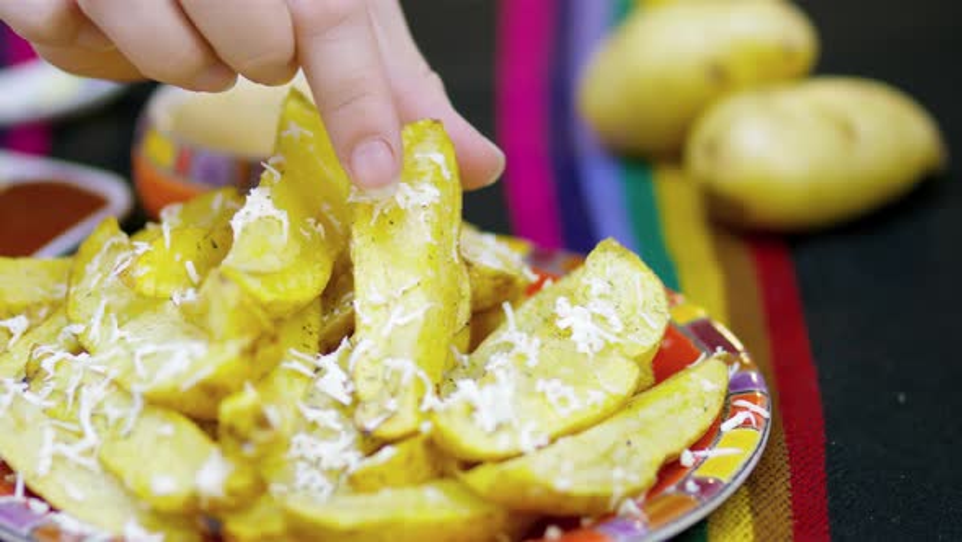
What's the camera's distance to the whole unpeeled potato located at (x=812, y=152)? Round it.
Approximately 60 centimetres.
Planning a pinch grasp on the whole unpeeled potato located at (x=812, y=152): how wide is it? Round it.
Approximately 5 centimetres.
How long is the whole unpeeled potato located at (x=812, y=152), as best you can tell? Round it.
Approximately 9 centimetres.
